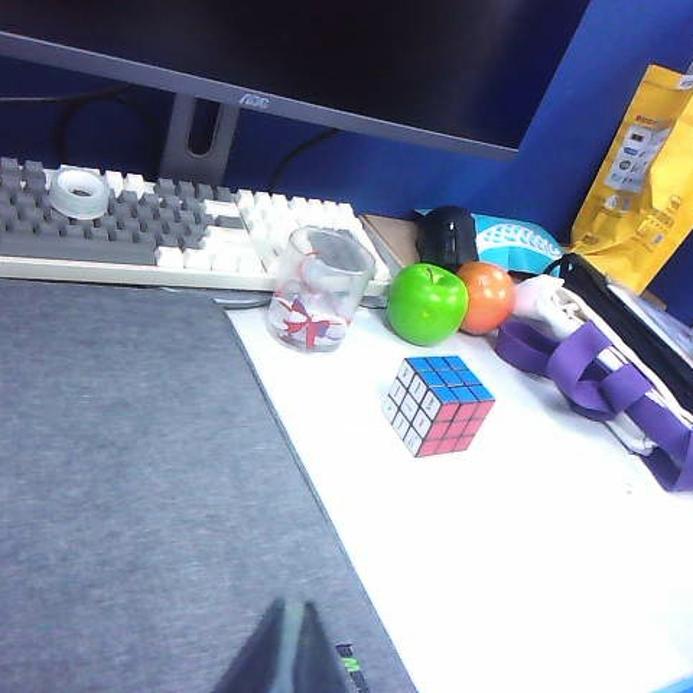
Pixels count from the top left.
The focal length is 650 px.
Prompt: To center the gripper on the cube, go left or right?
Response: right

Prompt: Forward gap along the tool axis between gripper tips and the cube, in metres? Leave out the unit.
Response: 0.343

